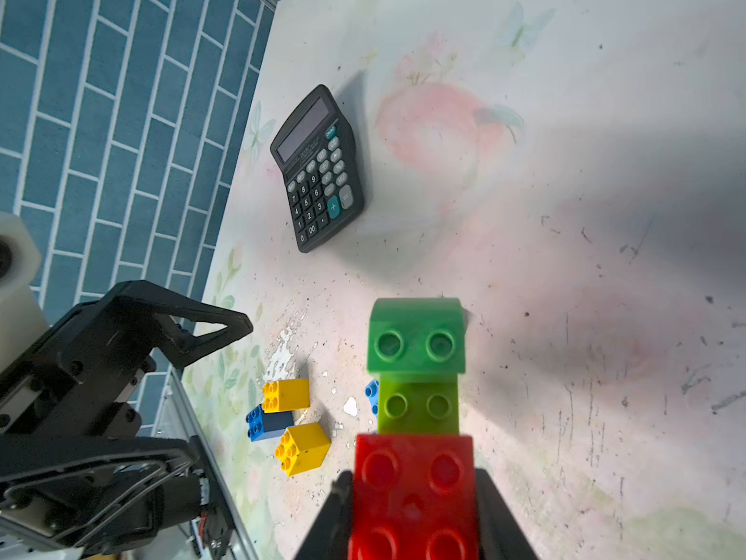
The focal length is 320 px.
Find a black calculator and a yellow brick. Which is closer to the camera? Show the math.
Black calculator: at (312, 147), depth ≈ 40.1 cm
Yellow brick: at (303, 447), depth ≈ 32.5 cm
Depths: 32.5 < 40.1
Closer to the camera: yellow brick
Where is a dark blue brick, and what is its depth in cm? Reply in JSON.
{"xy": [207, 56], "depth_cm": 60.6}
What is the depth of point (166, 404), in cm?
69.2
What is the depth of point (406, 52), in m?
0.355
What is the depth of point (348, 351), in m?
0.350
